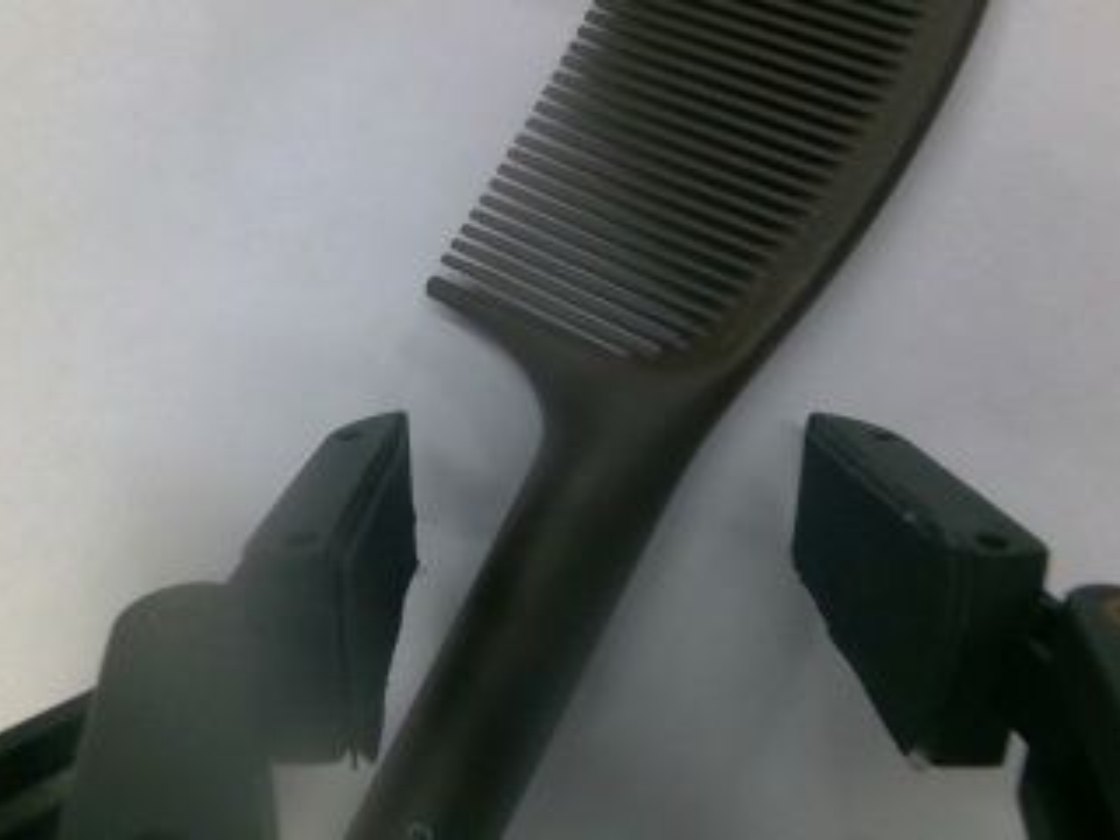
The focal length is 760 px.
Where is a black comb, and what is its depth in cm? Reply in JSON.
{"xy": [701, 166], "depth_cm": 10.9}
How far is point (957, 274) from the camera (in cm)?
10.6
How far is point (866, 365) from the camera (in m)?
0.108
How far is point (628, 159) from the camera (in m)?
0.112
